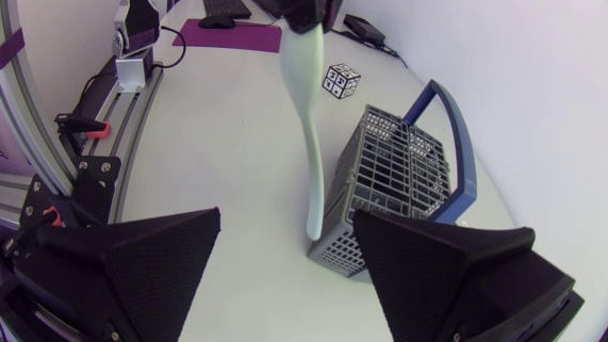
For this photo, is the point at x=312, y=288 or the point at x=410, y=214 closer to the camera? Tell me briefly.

The nearer one is the point at x=410, y=214.

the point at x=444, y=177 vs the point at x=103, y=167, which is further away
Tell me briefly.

I think the point at x=444, y=177.

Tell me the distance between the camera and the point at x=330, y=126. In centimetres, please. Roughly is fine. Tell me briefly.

It's roughly 49 centimetres from the lens.

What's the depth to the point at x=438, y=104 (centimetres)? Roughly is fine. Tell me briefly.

Approximately 76 centimetres.

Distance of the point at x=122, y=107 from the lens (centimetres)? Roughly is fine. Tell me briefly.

31 centimetres or so.

